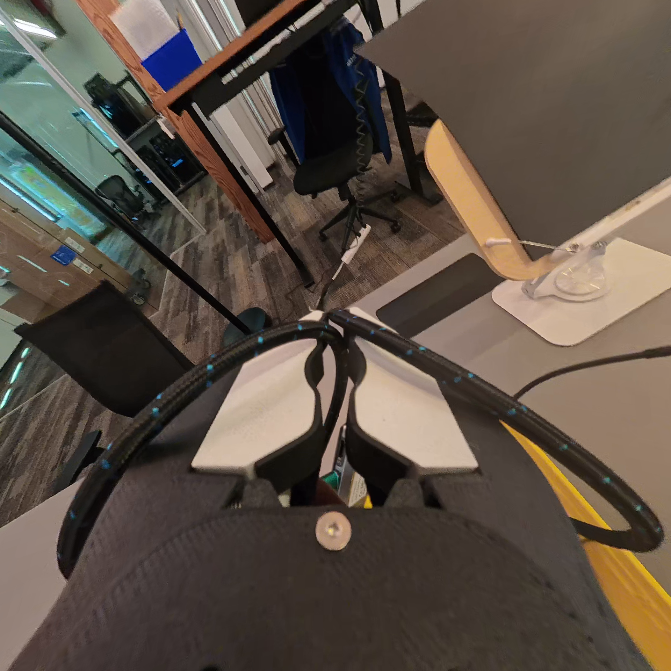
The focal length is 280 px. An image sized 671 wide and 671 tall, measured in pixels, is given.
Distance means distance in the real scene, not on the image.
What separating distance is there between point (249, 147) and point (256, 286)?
208.1cm

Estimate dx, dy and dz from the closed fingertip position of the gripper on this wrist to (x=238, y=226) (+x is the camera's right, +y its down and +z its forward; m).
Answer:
(-1.167, -1.290, 3.231)

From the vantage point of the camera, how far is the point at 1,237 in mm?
2411

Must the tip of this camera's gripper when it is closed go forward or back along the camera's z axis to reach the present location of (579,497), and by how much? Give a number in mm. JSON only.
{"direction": "forward", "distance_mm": 125}

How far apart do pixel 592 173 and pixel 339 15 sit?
1422 millimetres

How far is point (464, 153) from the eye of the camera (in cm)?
35.0

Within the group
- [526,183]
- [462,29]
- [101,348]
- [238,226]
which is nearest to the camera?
[526,183]

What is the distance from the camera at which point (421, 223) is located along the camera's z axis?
6.173ft

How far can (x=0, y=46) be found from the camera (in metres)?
3.362

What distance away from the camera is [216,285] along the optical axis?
2738 millimetres

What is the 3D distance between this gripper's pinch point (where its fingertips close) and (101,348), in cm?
105.3

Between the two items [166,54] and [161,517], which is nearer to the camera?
[161,517]

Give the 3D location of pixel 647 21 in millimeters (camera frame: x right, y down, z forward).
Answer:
(364, -366, 328)

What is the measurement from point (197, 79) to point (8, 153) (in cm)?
481.5

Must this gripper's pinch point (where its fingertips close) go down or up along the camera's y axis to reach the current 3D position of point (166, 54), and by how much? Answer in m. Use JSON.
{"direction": "up", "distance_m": 1.044}

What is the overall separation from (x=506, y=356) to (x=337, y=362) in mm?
453

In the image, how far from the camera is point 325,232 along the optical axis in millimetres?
2360

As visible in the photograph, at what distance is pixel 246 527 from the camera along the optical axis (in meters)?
0.049

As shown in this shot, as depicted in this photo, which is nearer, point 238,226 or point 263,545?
point 263,545

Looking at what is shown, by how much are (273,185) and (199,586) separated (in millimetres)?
4197

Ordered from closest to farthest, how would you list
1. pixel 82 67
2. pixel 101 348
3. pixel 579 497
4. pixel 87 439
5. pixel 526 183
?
1. pixel 579 497
2. pixel 526 183
3. pixel 101 348
4. pixel 87 439
5. pixel 82 67

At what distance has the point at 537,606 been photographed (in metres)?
0.041

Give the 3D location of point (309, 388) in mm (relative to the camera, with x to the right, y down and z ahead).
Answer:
(-8, 16, 84)

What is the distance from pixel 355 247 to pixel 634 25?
1.450 metres

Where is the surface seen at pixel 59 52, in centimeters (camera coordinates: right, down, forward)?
(-416.8, -426.8, 425.2)

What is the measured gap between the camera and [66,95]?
4339 mm

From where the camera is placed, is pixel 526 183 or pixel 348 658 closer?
pixel 348 658
